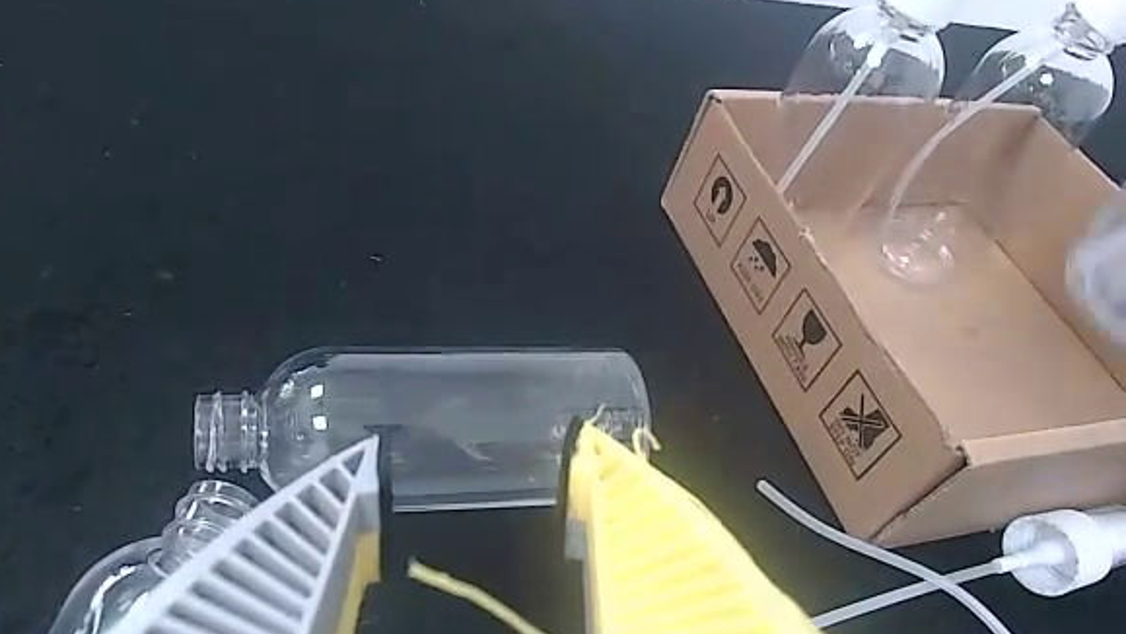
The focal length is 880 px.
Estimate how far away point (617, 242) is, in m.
0.338
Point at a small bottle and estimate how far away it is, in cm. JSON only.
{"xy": [878, 49], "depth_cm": 28.3}
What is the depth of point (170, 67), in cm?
34.4
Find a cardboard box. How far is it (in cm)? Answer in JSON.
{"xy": [959, 407], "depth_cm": 31.5}
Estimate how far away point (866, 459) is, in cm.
25.9
